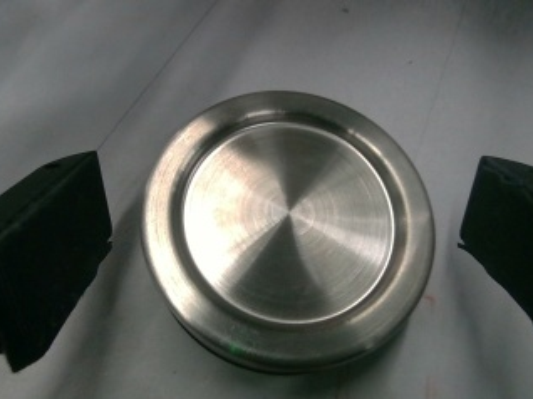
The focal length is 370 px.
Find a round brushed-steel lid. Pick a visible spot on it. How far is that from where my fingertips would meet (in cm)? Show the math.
Where the fingertips would meet: pixel (279, 185), depth ~ 10.8 cm
Round brushed-steel lid: pixel (289, 222), depth ~ 9.0 cm
Forward = object depth - fingertip depth = 9.0 - 10.8 = -1.8 cm
Right of the fingertips ~ 0.2 cm
Down from the fingertips ~ 1.0 cm
Straight-line distance = sqrt(forward**2 + right**2 + down**2) = sqrt((-1.8)**2 + 0.2**2 + 1.0**2) = 2.1 cm
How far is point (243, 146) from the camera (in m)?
0.097
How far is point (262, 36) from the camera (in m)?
0.139
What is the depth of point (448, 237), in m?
0.111
